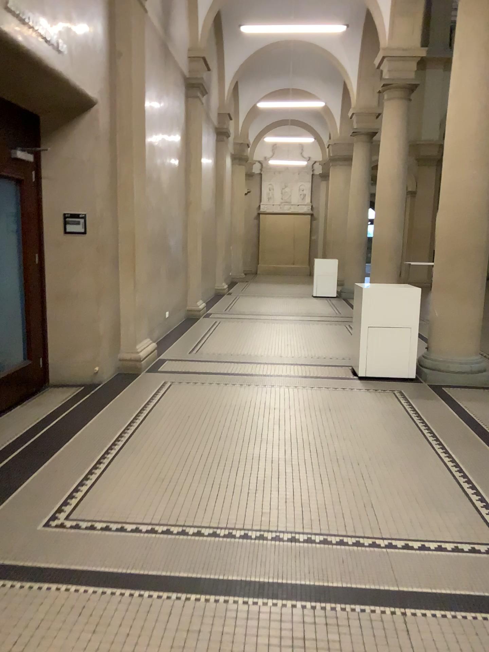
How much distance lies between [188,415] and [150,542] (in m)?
1.91

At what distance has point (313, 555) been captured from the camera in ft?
8.38

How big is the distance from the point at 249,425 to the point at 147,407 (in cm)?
97

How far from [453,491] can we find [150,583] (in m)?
1.89

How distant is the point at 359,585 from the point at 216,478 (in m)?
1.22

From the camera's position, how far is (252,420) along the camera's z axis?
4434 millimetres

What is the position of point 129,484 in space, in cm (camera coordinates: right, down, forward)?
(-70, 96, 326)

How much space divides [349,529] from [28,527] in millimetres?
1639

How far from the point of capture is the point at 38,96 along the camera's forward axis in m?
4.45

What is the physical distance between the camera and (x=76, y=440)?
3938 mm

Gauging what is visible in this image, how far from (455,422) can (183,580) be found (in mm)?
2863

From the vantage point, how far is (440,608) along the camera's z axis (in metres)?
2.22

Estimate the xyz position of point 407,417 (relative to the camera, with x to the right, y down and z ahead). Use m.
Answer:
(1.35, 0.78, 4.52)

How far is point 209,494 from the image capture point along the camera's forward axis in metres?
3.14

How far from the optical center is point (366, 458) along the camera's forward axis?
3691mm

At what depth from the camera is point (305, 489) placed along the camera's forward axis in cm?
323

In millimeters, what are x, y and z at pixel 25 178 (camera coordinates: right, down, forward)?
(-1942, -1287, 4777)

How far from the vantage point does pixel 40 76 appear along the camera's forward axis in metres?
4.07
